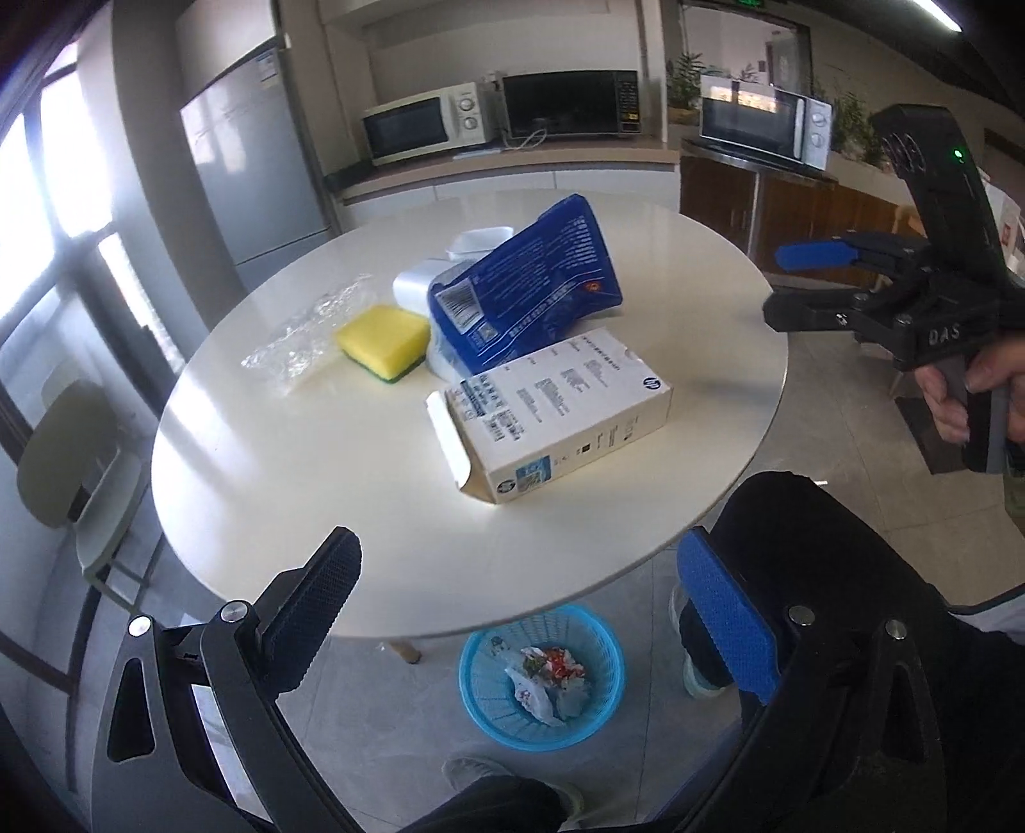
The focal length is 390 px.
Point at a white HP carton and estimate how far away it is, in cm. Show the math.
Position in the image: (551, 417)
Endpoints: (445, 454), (655, 373)
Apparent size = sqrt((655 - 445)^2 + (454 - 373)^2) = 225 px
Real size: about 12.3 cm
Distance = focal length * real size / apparent size = 390 * 12.3 / 225 = 21.3 cm
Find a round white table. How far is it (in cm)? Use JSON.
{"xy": [308, 487], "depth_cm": 23.0}
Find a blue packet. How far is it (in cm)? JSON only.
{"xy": [526, 295], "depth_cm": 25.4}
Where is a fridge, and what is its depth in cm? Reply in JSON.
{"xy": [257, 161], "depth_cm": 88.8}
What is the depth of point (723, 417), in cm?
22.2
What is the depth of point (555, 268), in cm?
26.1
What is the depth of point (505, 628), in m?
0.624
